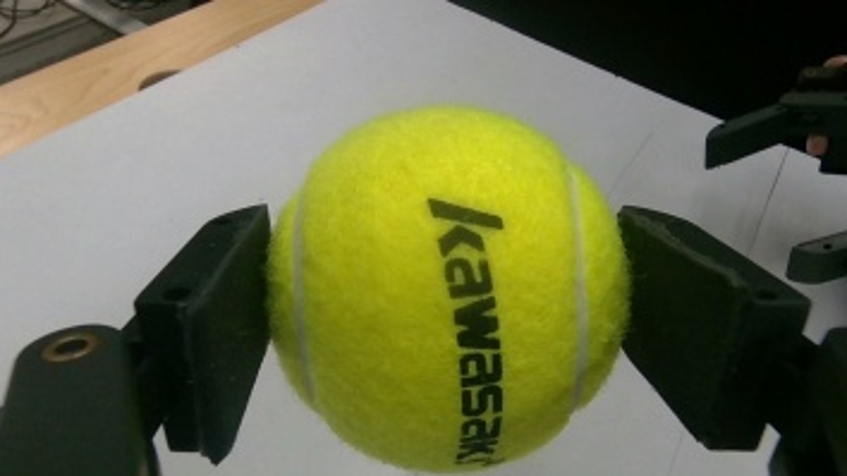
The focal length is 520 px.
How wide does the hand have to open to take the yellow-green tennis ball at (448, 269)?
2.0 in

